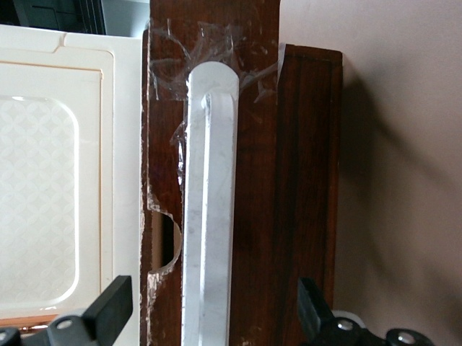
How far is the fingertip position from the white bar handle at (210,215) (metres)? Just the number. 0.037
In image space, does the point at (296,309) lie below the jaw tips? yes
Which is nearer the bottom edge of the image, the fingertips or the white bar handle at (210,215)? the fingertips
